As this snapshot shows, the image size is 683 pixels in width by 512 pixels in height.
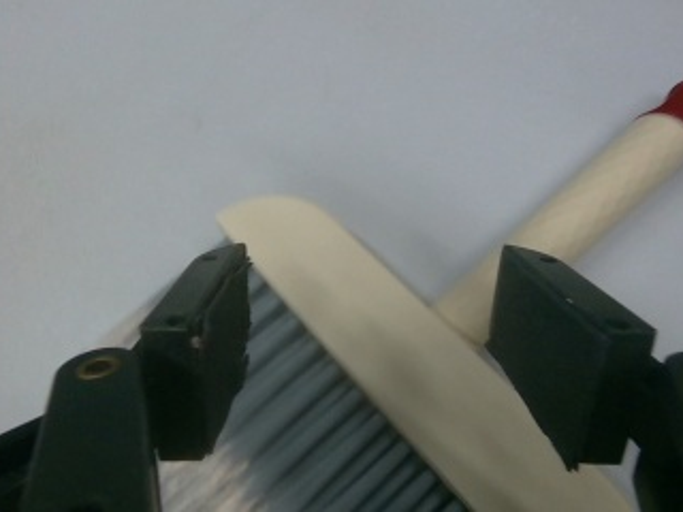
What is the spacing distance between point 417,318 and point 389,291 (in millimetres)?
13

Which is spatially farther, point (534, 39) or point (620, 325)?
point (534, 39)

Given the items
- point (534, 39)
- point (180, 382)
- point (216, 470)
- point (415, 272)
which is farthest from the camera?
point (534, 39)

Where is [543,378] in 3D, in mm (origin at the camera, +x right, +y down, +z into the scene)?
(35, 22, 82)

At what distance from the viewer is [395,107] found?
204 millimetres

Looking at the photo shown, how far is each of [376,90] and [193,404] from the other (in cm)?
17.4

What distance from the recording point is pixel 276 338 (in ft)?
0.514

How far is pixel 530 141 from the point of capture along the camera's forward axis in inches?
7.58

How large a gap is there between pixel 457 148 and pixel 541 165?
0.109ft

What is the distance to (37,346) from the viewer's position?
0.531 feet

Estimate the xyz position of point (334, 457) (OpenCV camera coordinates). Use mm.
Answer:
(-2, 60, 138)

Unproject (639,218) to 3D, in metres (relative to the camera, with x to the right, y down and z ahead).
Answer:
(0.110, -0.014, 0.174)

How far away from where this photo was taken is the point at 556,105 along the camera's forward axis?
0.200 meters

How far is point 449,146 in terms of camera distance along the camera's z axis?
193 mm

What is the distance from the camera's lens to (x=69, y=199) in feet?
0.622

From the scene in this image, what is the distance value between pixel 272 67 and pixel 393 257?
114 millimetres

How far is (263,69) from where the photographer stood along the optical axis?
0.218 meters

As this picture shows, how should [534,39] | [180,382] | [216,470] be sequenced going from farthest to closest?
[534,39], [216,470], [180,382]

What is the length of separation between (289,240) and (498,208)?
3.18 inches

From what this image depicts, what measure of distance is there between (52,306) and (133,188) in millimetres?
56

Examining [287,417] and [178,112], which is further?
[178,112]

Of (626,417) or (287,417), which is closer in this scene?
(626,417)

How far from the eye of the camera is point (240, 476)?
13.8 centimetres
